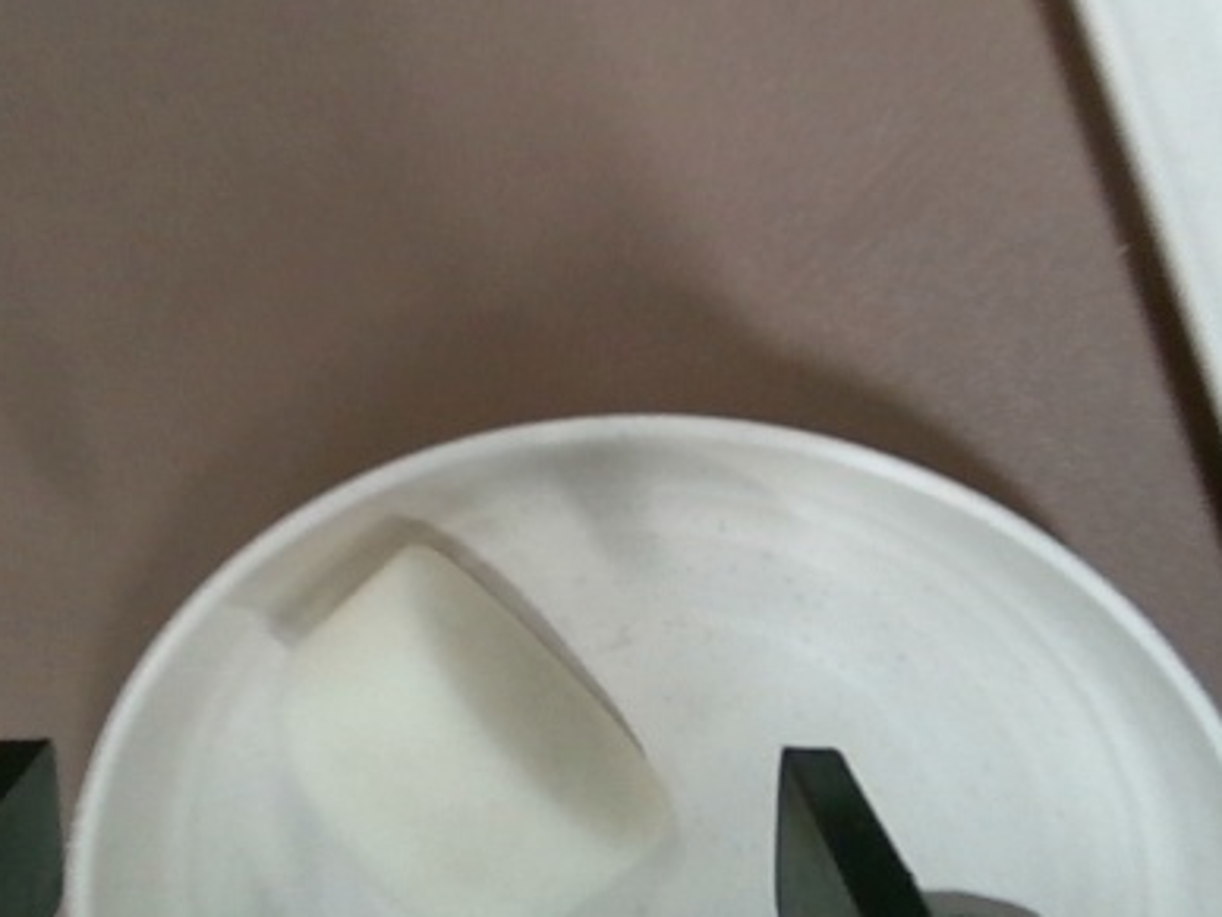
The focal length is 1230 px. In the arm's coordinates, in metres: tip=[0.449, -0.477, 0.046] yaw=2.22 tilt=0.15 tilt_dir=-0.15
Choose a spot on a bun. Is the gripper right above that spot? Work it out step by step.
Bun: pixel (470, 735)
Spot straight below the gripper: (466, 660)
Offset right in the image ≈ 0.001 m
Offset up in the image ≈ -0.012 m
Image right, in the arm's axes = (cos(yaw), sin(yaw)) = (cos(2.22), sin(2.22)) = (-0.605, 0.797)
Image up, in the arm's axes = (-sin(yaw), cos(yaw)) = (-0.797, -0.605)
Move = offset right × image right + offset up × image up = 0.001 × (-0.605, 0.797) + (-0.012) × (-0.797, -0.605) = (0.009, 0.008) m
New position = tip + move = (0.449, -0.477) + (0.009, 0.008) = (0.458, -0.469) m
Distance to move = √(0.009² + 0.008²) = 0.012 m
Lined up (within 0.02 m)? 0.012 < 0.02, so yes
